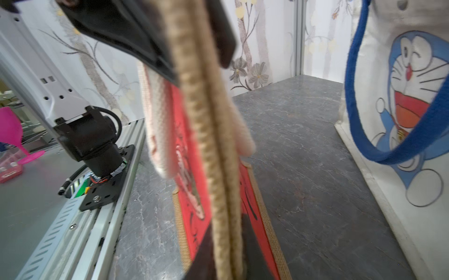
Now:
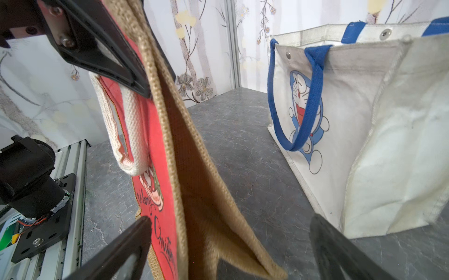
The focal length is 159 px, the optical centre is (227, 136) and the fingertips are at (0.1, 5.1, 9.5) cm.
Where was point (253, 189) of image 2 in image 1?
[305, 202]
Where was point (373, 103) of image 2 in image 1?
out of view
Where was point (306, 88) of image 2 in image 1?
[433, 61]
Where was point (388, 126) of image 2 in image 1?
out of view
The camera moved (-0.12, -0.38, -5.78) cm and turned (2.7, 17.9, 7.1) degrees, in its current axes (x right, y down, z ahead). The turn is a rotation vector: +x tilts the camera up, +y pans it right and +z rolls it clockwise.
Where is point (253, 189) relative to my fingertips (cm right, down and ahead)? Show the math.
Same point in image 1: (305, 202)
Lens distortion: small
With the camera's turn undone = (305, 202) rotated by (-2.7, -17.9, -7.1) degrees = (258, 197)
Parallax in y = 197 − 189 = 8 px, too small to triangulate
Depth ≈ 32.8 cm
Right of the camera ≈ 5.2 cm
Down from the camera ≈ 10.3 cm
From the fingertips = (right, down, depth) − fingertips = (5.2, 10.3, 32.8) − (0.1, 5.1, 9.5) = (5.1, 5.2, 23.3) cm
Between the fingers? no
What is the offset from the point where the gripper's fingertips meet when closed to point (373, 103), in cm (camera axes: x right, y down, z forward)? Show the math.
Same point in image 1: out of view, so can't triangulate
Depth ≈ 14.5 cm
Right of the camera ≈ 13.3 cm
Down from the camera ≈ -2.8 cm
From the fingertips = (right, down, depth) − fingertips = (13.3, -2.8, 14.5) − (0.1, 5.1, 9.5) = (13.2, -7.9, 5.0) cm
Between the fingers? no
